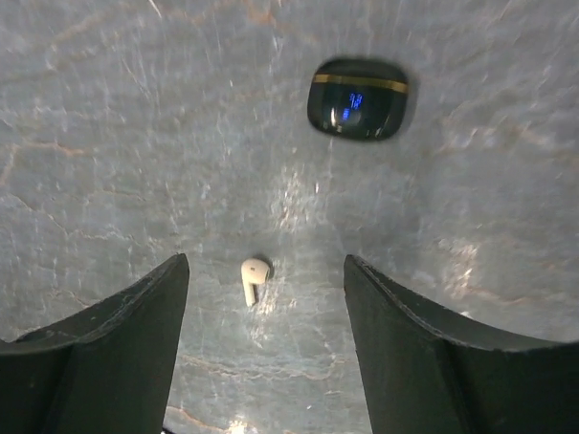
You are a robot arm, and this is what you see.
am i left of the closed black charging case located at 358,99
Yes.
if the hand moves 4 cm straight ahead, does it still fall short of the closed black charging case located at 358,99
Yes.
